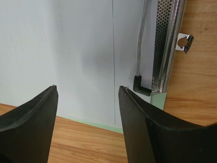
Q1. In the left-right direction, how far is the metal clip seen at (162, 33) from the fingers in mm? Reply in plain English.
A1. It's 56mm right.

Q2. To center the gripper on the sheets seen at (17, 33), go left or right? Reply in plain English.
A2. Going by the photo, left.

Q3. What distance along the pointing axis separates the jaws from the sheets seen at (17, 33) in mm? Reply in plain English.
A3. The sheets seen at (17, 33): 66mm.

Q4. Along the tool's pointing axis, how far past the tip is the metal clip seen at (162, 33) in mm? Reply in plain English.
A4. Approx. 23mm.

